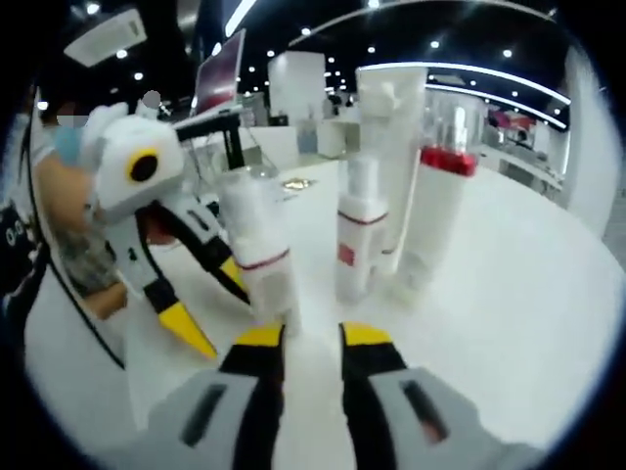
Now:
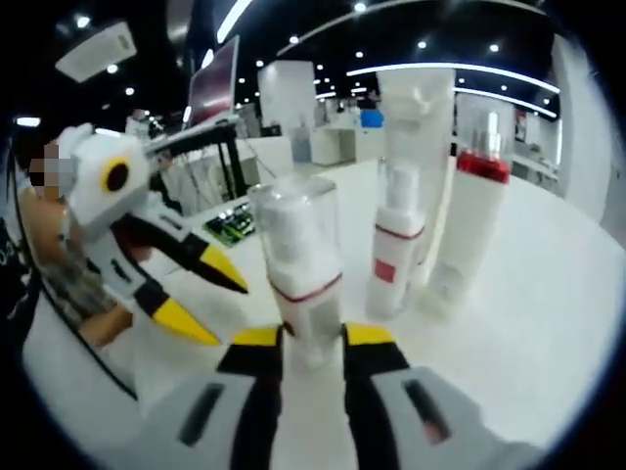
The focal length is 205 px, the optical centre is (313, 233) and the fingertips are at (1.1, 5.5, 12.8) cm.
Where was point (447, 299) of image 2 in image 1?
[412, 288]
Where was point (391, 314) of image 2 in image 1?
[357, 298]
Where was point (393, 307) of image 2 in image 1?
[358, 291]
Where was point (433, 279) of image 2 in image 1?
[400, 268]
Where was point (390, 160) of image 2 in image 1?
[362, 151]
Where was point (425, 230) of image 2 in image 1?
[389, 219]
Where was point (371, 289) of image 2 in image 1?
[338, 273]
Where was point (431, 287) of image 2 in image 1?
[399, 276]
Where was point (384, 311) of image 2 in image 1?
[351, 295]
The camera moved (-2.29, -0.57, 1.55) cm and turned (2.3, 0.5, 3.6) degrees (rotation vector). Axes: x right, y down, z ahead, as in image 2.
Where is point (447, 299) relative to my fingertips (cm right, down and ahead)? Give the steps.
In image 1: (412, 288)
Lens distortion: too large to triangulate
Depth by eye ≈ 12.9 cm
Right of the camera ≈ 10.5 cm
Down from the camera ≈ 5.2 cm
Offset = (right, down, depth) − fingertips = (10.5, 5.2, 12.9) − (1.1, 5.5, 12.8) = (9.4, -0.3, 0.1) cm
Is that point where the fingertips would close? no
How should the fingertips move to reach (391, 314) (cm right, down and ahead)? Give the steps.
In image 1: (357, 298)
Lens distortion: too large to triangulate
Depth by eye ≈ 14.2 cm
Right of the camera ≈ 6.1 cm
Down from the camera ≈ 6.3 cm
Offset = (right, down, depth) − fingertips = (6.1, 6.3, 14.2) − (1.1, 5.5, 12.8) = (5.0, 0.8, 1.4) cm
Is that point where the fingertips would close? maybe
